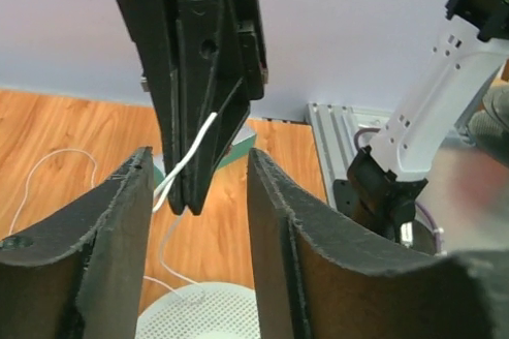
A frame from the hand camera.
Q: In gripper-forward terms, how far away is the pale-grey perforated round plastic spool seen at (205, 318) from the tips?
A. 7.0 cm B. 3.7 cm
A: B. 3.7 cm
